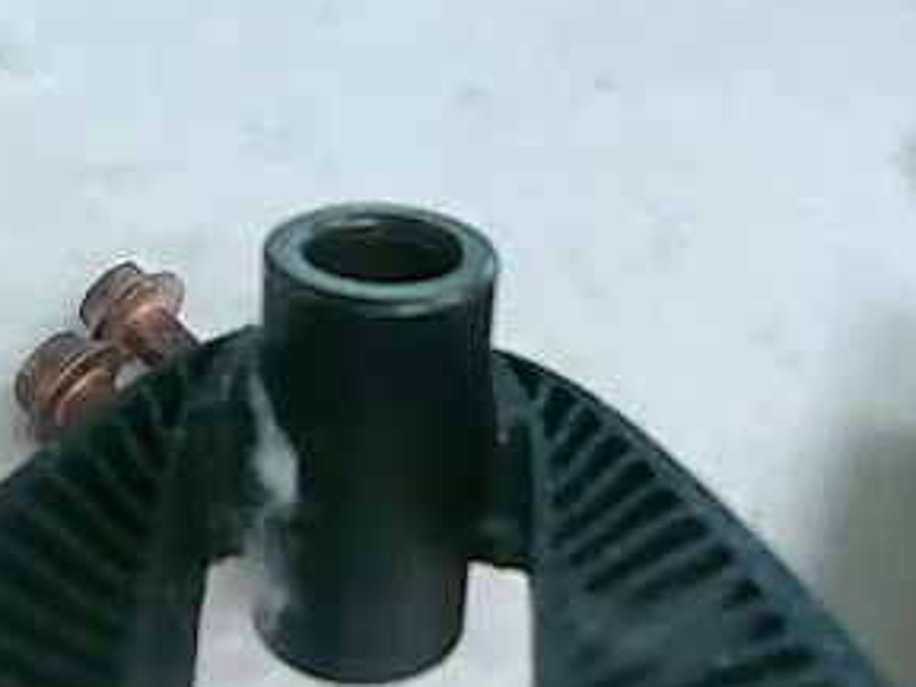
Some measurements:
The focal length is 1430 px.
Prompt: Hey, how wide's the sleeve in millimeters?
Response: about 22 mm

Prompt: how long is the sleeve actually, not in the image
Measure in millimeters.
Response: about 43 mm

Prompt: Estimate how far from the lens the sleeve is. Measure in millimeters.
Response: about 123 mm

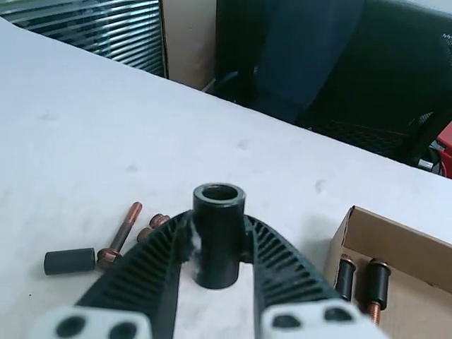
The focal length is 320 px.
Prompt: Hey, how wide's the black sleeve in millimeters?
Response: about 18 mm

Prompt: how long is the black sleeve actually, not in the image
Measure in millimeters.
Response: about 43 mm

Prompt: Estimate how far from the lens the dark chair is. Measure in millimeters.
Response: about 650 mm

